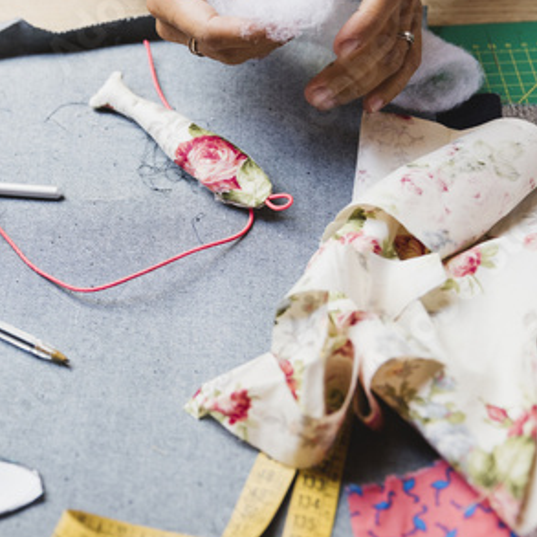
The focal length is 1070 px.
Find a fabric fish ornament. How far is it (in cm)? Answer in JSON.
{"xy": [191, 147], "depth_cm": 66.3}
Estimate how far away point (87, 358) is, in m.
0.585
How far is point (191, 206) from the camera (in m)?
0.656
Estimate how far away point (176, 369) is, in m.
0.582
